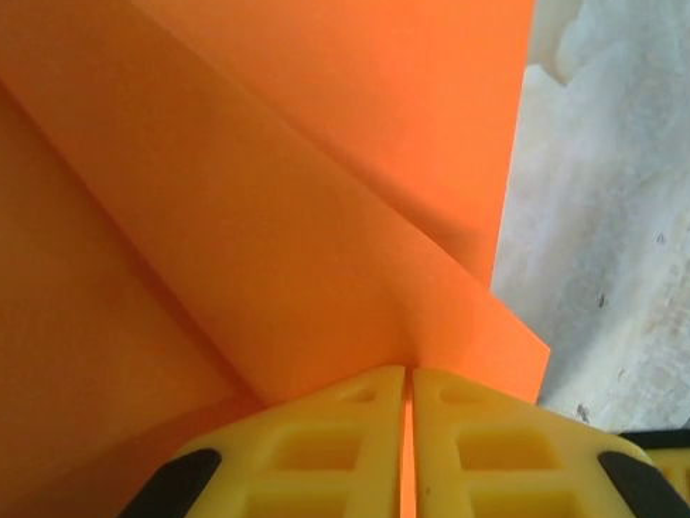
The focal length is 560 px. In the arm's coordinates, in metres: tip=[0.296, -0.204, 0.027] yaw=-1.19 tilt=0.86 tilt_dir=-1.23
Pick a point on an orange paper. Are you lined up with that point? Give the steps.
Orange paper: at (277, 280)
Going straight down, the gripper lands at: (354, 355)
Error right in the picture ≈ -0.017 m
Error up in the picture ≈ 0.028 m
Picture right, in the arm's axes = (cos(yaw), sin(yaw)) = (cos(-1.19), sin(-1.19)) = (0.372, -0.928)
Picture up, in the arm's axes = (-sin(yaw), cos(yaw)) = (0.928, 0.372)
Move = error right · picture right + error up · picture up = -0.017 · (0.372, -0.928) + 0.028 · (0.928, 0.372) = (0.020, 0.026) m
Goal = tip + move = (0.296, -0.204) + (0.020, 0.026) = (0.316, -0.178) m
Distance to move = √(0.020² + 0.026²) = 0.033 m
Lined up (within 0.02 m)? 0.033 ≥ 0.02, so no
